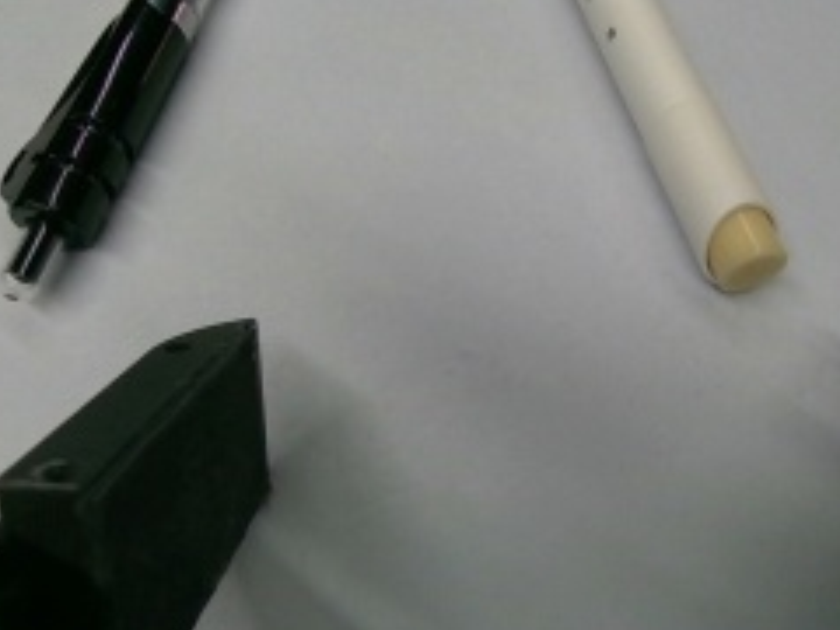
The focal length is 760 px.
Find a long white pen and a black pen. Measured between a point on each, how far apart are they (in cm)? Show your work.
Long white pen: pixel (722, 208), depth ≈ 10.9 cm
Black pen: pixel (68, 173), depth ≈ 11.5 cm
Difference across the image ≈ 9.8 cm
Depth difference = 11.5 − 10.9 = 0.6 cm
Distance = √(difference across the image² + depth difference²) = √(9.8² + 0.6²) = 9.8 cm
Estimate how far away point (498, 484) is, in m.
0.102
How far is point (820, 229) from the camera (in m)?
0.122
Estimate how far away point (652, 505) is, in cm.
10.1
